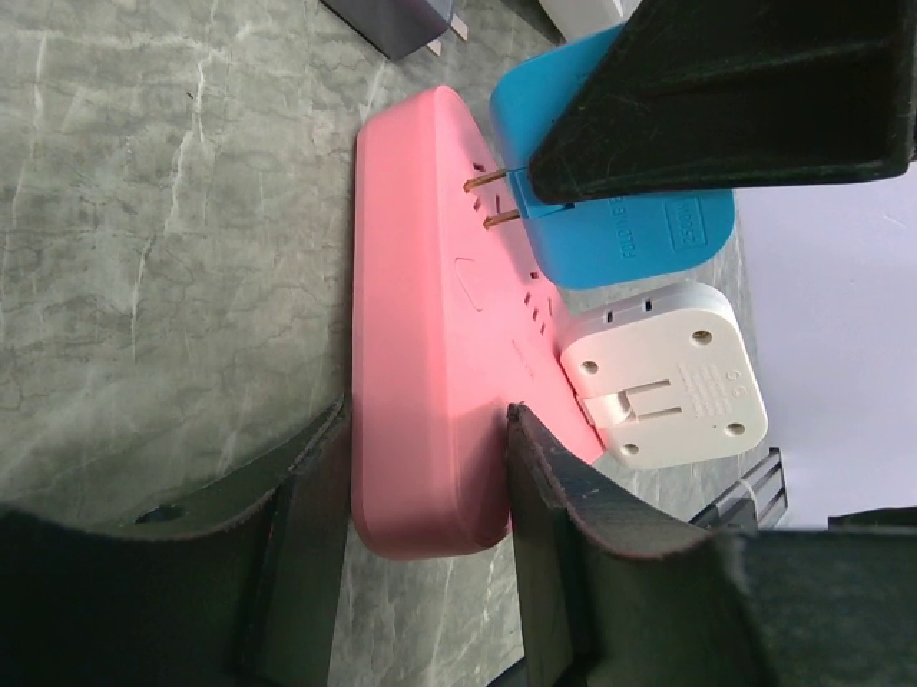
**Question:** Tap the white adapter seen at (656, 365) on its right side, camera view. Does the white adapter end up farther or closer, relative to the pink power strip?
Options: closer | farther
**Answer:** closer

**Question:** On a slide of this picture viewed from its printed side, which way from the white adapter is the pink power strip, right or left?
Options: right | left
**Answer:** left

